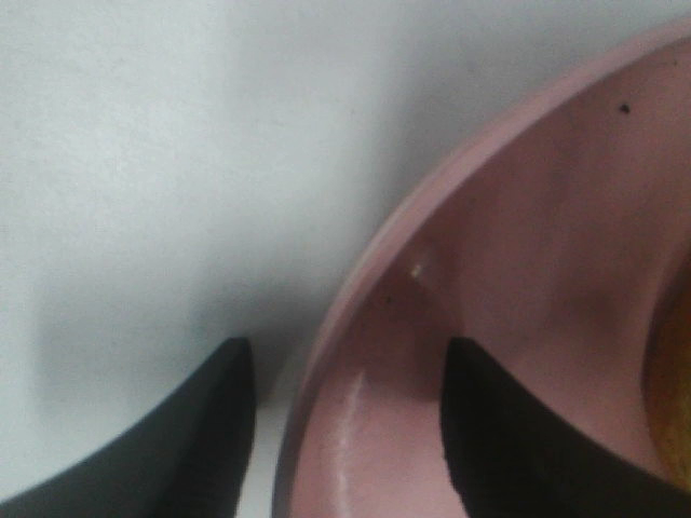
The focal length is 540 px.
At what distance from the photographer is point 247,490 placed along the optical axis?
0.422 feet

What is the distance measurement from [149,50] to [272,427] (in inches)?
3.33

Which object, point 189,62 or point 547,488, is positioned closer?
point 547,488

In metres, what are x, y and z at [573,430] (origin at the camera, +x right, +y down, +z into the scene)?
(0.035, 0.030, 0.084)

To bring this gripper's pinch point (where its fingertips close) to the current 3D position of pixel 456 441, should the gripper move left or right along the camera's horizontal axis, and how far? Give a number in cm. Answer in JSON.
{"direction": "right", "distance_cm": 2.2}

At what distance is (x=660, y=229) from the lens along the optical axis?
113 mm

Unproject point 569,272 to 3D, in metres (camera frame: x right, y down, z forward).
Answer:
(0.047, 0.007, 0.113)

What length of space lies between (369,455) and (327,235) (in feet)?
0.161

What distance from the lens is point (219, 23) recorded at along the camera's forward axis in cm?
10.1

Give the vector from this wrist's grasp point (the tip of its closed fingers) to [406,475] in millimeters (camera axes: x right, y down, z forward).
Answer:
(14, 23, 3)

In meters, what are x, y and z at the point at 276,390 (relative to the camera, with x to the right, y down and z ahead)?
(-0.016, 0.035, 0.122)

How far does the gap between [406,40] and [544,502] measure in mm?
83

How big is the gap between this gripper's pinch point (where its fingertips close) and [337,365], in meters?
0.011

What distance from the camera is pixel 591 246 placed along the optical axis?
4.40 inches

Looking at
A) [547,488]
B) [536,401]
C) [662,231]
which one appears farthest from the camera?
[662,231]

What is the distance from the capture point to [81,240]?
0.355 ft

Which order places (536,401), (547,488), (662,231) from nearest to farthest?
(547,488)
(536,401)
(662,231)

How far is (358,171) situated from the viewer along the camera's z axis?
112mm

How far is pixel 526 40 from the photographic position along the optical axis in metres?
0.110

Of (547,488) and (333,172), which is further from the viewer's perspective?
(333,172)

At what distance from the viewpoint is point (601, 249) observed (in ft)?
0.369

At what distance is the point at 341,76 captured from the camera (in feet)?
0.349

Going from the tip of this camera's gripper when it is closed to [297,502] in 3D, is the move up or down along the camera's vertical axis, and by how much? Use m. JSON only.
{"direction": "down", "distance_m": 0.029}

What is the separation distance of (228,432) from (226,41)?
73 millimetres

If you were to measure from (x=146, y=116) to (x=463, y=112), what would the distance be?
63 millimetres

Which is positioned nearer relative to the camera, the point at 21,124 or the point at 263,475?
the point at 21,124
